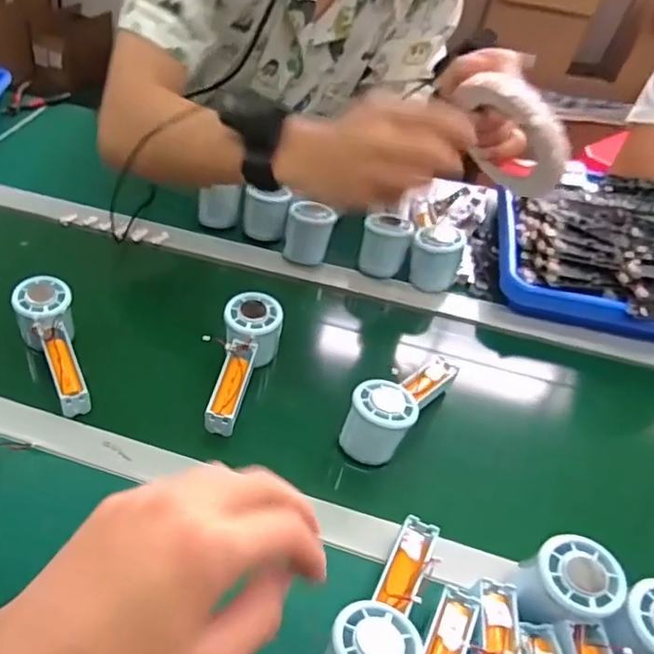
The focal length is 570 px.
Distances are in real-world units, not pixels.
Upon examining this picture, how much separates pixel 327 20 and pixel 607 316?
1.673ft

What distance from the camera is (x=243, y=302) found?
23.07 inches

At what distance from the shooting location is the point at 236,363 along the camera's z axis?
21.75 inches

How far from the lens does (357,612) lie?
0.358 metres

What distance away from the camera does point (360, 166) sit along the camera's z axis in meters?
0.533

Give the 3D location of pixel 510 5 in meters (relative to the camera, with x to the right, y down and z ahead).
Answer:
(0.619, -1.139, 2.527)

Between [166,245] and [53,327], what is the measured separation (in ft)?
0.768

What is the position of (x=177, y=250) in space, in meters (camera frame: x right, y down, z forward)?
(-0.202, -0.095, 0.742)

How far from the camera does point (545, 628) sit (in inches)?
16.04

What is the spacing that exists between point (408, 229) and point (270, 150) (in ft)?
0.779

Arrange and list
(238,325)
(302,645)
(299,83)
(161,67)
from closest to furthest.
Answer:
1. (302,645)
2. (238,325)
3. (161,67)
4. (299,83)

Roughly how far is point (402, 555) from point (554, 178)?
36.3 cm

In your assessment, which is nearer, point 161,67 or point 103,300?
point 161,67

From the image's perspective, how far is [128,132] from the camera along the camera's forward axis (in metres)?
0.682

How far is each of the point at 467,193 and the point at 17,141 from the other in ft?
2.346

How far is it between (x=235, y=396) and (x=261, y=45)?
0.522 m

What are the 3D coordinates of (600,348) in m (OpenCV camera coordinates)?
(0.328, 0.040, 0.799)

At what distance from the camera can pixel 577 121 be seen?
2.730 metres

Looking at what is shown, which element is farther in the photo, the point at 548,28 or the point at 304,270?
the point at 548,28

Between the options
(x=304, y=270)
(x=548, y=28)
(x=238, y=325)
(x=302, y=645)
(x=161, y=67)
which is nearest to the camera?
(x=302, y=645)

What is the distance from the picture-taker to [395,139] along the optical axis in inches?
20.44

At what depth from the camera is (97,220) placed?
29.44 inches

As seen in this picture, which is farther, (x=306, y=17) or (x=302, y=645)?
(x=306, y=17)
